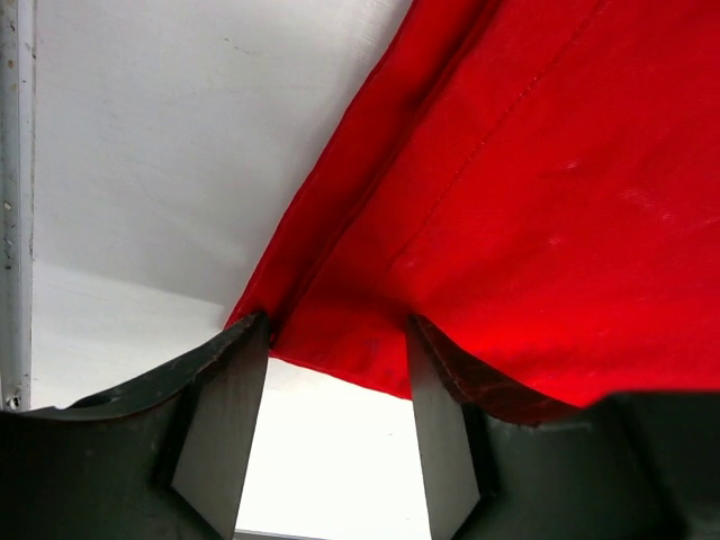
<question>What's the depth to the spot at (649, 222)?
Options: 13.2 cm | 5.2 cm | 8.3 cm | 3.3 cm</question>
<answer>13.2 cm</answer>
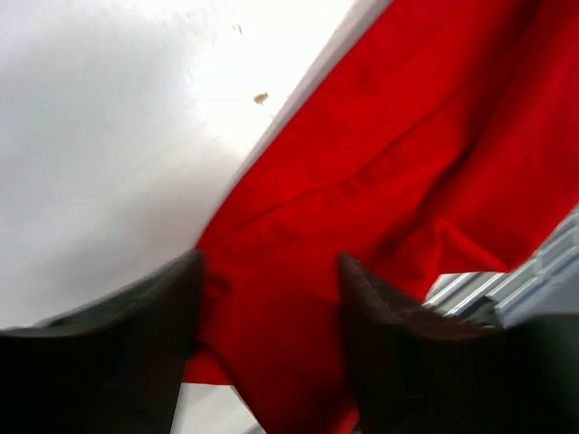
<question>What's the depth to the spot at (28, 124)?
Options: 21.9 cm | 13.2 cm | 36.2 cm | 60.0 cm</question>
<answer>13.2 cm</answer>
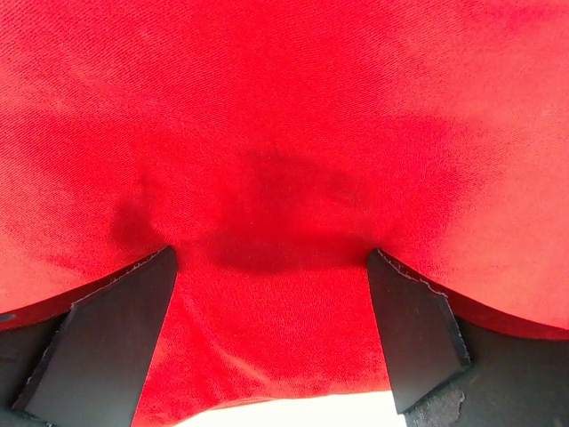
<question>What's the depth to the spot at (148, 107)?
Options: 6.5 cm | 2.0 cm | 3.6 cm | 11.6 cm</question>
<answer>11.6 cm</answer>
